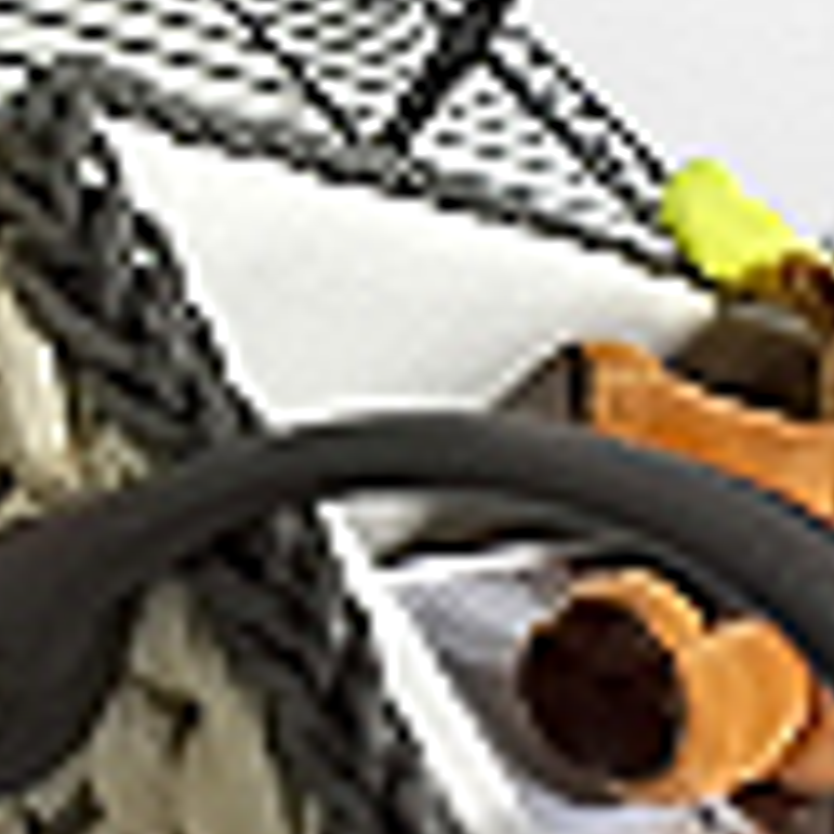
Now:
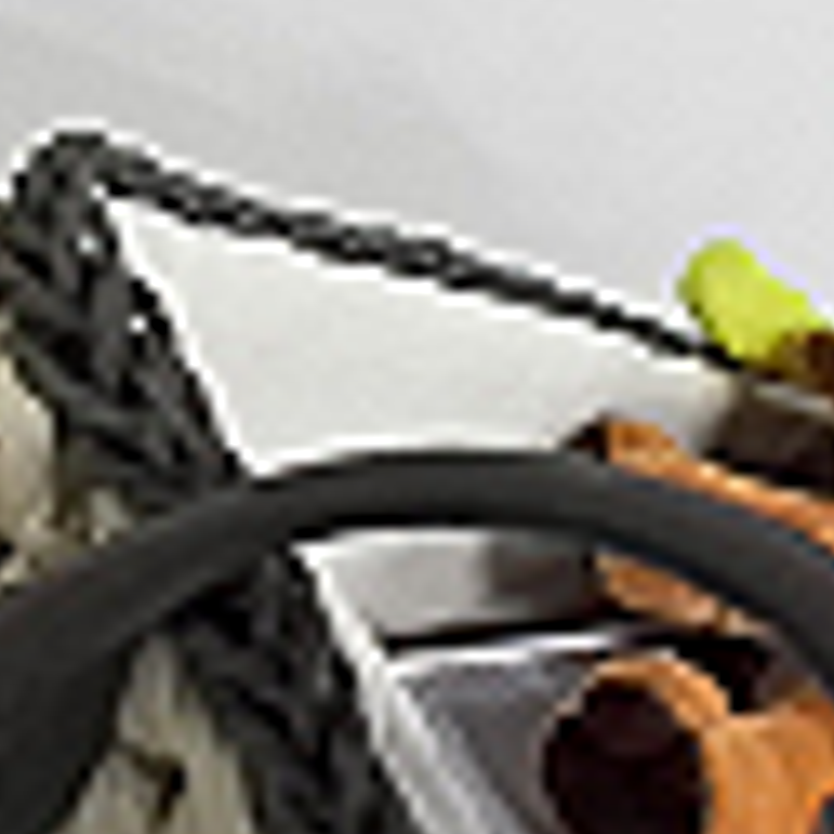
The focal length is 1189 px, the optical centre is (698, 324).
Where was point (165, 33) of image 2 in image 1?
out of view
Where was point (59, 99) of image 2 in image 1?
out of view
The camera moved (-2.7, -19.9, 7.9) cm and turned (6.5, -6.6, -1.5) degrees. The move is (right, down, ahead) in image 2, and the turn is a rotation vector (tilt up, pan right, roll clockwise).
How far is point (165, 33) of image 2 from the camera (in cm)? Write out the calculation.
Same point in image 1: out of view, so can't triangulate
Estimated depth ~ 37.2 cm
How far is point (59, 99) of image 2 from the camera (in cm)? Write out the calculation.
Same point in image 1: out of view, so can't triangulate
Estimated depth ~ 36.5 cm
